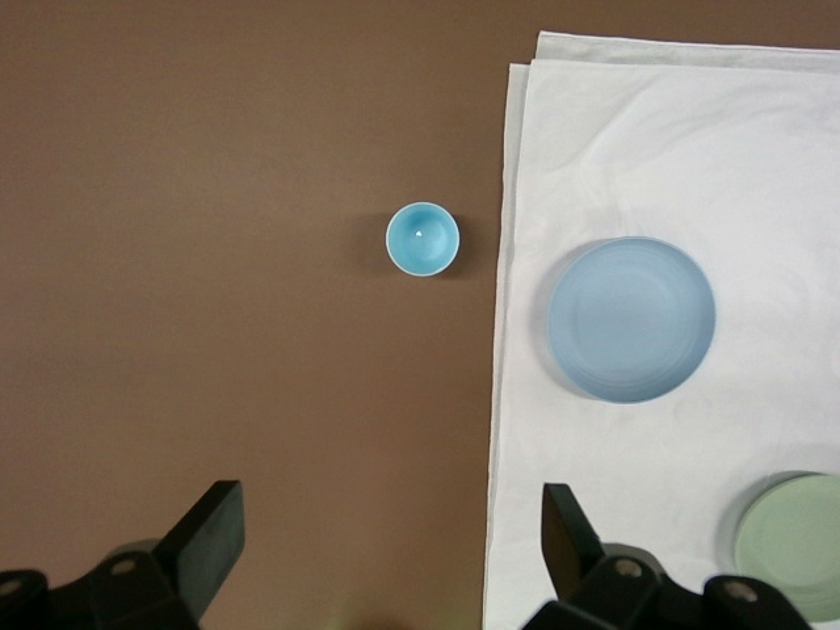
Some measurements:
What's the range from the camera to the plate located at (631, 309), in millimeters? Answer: 605 mm
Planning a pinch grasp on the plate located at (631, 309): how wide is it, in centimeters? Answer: 19.7 cm
